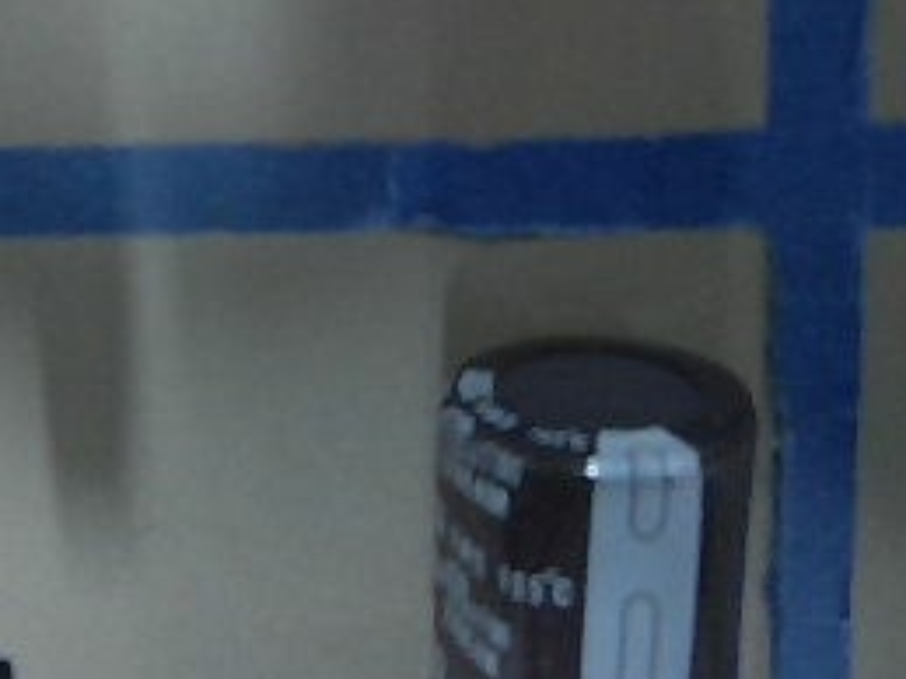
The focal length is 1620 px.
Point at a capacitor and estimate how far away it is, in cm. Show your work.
Position in the image: (592, 491)
Opposite edges: (440, 634), (736, 651)
Size in the image = sqrt((736 - 440)**2 + (651 - 634)**2) = 296 px
True size ~ 2.8 cm
Depth = focal length * true size / size in the image = 1620 * 2.8 / 296 = 15.3 cm
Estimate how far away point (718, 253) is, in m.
0.16
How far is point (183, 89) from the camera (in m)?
0.16
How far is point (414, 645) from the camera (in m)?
0.18
